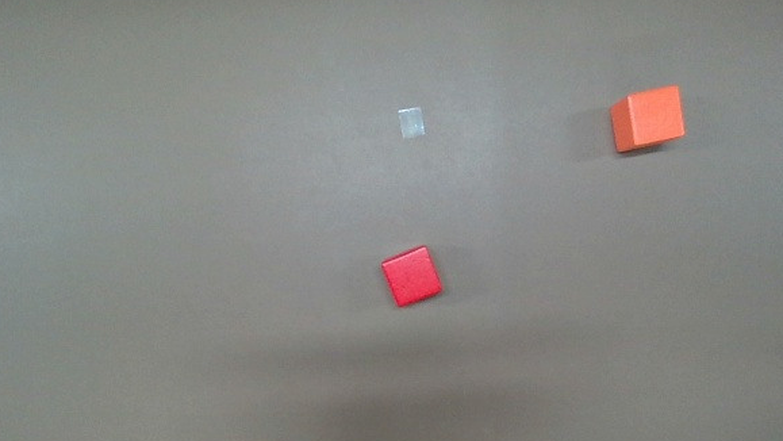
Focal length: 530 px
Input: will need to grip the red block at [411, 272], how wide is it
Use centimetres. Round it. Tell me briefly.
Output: The real width of the red block at [411, 272] is roughly 5 cm.
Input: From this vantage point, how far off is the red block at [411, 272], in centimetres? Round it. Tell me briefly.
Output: The camera sees the red block at [411, 272] at a depth of 54 cm.
